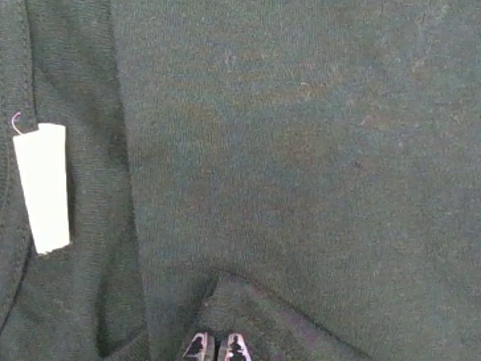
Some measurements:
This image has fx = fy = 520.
[request] To get the white tag at (39, 150) more centred, should the arm rotate the camera a bit right?
[reply] No
[request] Dragging the white tag at (39, 150) to the left in the image: toward the centre or away from the centre?
[reply] Away from the centre
